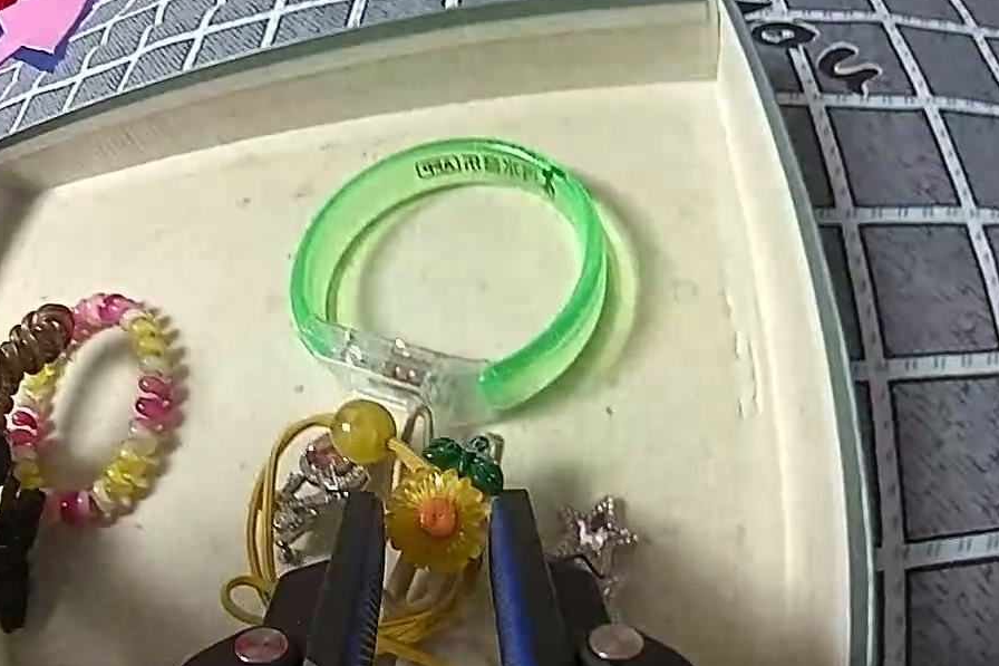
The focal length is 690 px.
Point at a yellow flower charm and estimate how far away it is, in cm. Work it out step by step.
Pixel: (439, 515)
Edges: (430, 569), (443, 469)
Span in the image = sqrt((443 - 430)**2 + (569 - 469)**2) = 101 px
Physical span ~ 1.9 cm
Depth = focal length * physical span / span in the image = 690 * 1.9 / 101 = 13.0 cm
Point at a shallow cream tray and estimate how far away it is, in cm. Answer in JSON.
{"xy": [706, 405], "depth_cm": 13.9}
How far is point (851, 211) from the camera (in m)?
0.150
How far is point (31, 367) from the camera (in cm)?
18.0
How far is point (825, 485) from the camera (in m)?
0.106
